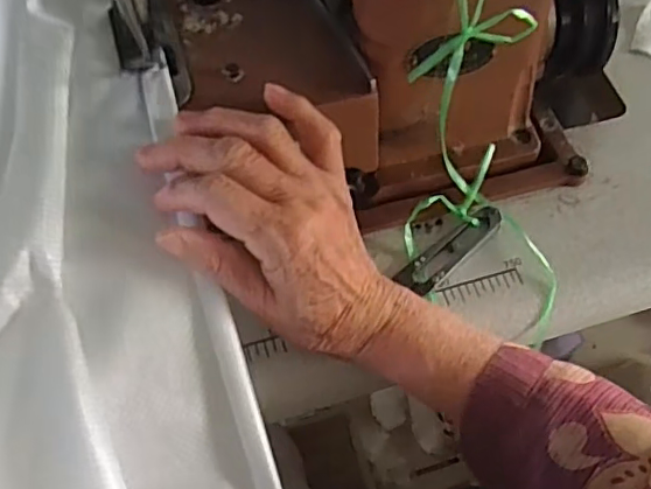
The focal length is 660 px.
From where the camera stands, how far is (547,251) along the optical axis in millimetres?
409

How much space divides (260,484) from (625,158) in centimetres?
33.2

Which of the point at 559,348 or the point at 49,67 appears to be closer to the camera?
the point at 49,67

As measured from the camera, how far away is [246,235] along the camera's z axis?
32.1 cm

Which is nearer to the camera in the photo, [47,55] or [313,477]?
[47,55]

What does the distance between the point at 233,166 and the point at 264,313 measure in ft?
0.240

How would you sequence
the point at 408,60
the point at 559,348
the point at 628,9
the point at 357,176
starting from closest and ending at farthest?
the point at 408,60 < the point at 357,176 < the point at 628,9 < the point at 559,348

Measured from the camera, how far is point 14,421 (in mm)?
309

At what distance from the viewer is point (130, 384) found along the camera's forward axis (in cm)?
33.2

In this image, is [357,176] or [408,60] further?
[357,176]

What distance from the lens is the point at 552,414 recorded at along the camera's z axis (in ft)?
1.047

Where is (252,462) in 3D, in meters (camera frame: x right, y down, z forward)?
(-0.036, 0.111, 0.334)

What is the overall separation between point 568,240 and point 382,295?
142 millimetres

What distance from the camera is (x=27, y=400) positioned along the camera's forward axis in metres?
0.311

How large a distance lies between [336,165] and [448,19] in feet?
0.317

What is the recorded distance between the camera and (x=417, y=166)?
0.440m

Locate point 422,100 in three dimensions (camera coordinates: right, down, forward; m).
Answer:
(0.060, -0.085, 0.403)

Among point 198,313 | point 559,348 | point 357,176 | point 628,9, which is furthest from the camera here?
point 559,348

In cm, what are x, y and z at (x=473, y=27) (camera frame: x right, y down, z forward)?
(8.0, -11.5, 35.8)

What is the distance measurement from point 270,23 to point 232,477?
0.250 metres

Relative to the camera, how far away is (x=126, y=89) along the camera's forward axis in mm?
375

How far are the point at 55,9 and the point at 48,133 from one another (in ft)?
0.290

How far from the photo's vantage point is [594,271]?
402 millimetres
